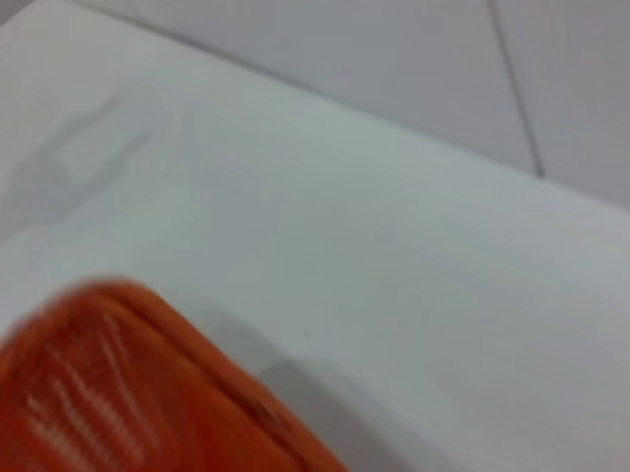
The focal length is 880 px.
Does this frame include the table? Yes
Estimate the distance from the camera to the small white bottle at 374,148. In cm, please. Not in the image
